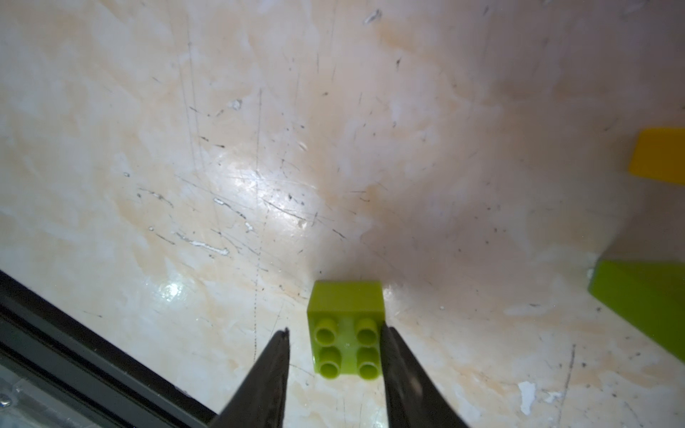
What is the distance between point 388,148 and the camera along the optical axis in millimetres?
95

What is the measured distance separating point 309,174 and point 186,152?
0.055m

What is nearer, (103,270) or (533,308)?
(533,308)

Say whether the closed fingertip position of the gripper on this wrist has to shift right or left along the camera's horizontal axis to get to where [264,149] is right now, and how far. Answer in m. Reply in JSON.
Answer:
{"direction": "left", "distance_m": 0.030}

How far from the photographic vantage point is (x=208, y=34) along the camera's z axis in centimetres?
9.1

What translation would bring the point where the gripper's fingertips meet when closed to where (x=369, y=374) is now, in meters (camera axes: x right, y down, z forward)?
(0.014, 0.014, 0.003)

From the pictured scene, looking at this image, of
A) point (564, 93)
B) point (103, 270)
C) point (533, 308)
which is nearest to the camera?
point (564, 93)

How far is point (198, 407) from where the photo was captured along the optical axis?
0.151 metres

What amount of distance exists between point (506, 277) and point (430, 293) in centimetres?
3.2

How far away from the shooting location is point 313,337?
10.0 centimetres

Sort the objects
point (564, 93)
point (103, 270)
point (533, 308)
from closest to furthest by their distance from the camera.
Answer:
point (564, 93) < point (533, 308) < point (103, 270)

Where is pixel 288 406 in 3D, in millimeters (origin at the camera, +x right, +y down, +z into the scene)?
(-27, 110, 141)

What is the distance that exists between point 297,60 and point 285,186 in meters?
0.046

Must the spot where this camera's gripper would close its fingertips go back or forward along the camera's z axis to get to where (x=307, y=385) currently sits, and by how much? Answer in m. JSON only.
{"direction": "forward", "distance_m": 0.039}

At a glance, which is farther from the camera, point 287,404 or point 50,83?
point 287,404

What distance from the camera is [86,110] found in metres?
0.105

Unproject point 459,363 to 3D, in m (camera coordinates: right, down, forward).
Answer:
(0.063, 0.073, 0.119)

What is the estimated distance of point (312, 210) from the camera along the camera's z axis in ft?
0.348

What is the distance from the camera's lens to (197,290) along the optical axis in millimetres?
125

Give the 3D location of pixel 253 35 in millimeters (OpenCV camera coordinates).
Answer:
(-30, -60, 90)

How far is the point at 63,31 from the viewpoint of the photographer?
97mm

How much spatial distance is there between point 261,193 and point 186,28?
2.55 inches

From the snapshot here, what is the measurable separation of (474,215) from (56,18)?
0.185 metres

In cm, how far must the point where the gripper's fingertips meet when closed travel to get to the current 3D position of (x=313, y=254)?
3.5

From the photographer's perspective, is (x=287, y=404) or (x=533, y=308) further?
(x=287, y=404)

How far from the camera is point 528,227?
0.098 metres

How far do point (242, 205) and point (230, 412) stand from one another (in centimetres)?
7.1
